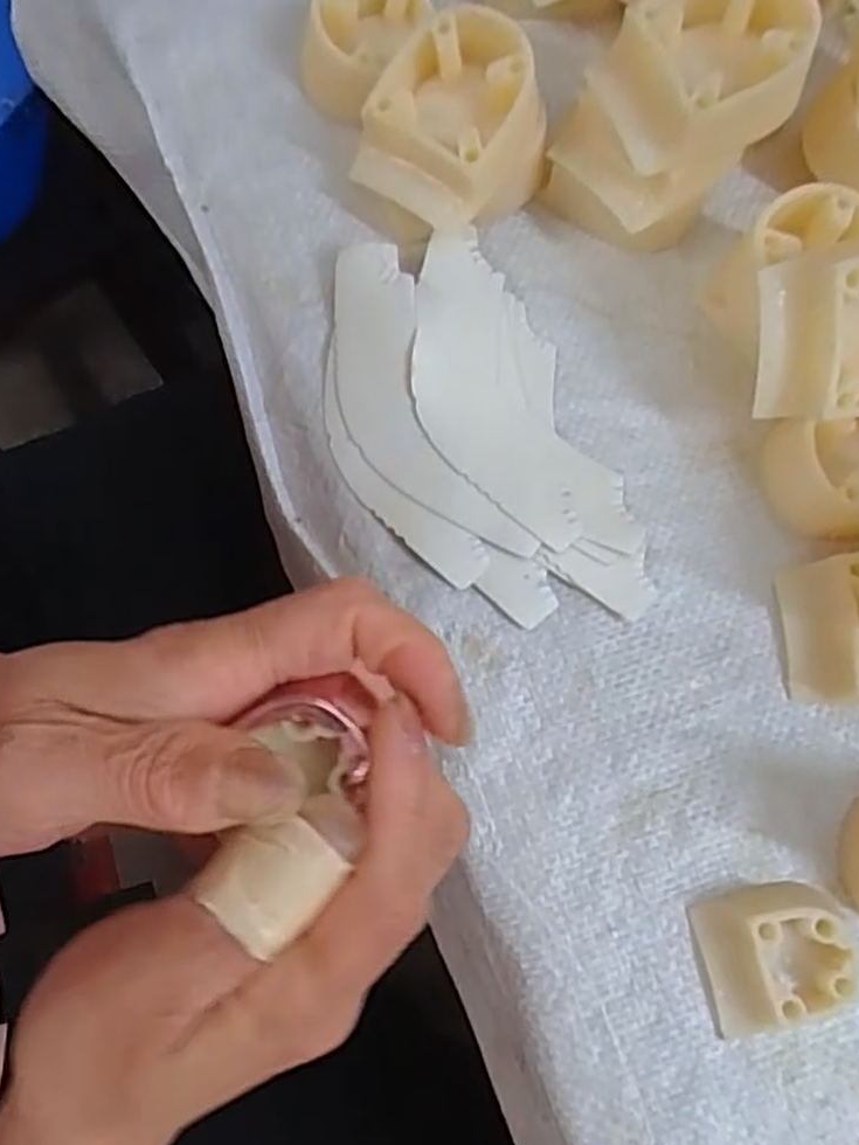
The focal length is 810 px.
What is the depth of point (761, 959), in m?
0.23
